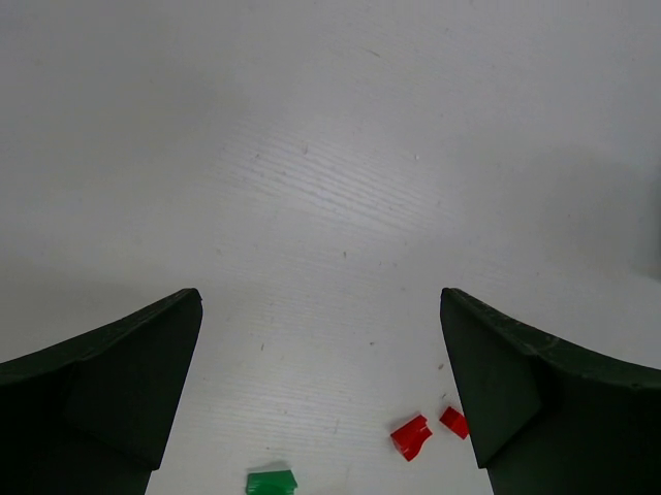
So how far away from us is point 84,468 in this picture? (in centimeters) 8.3cm
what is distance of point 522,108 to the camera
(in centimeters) 34.2cm
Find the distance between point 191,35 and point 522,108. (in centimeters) 26.6cm
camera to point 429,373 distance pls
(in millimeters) 334mm
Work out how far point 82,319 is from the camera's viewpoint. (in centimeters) 24.0cm
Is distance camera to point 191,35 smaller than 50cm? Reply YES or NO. YES
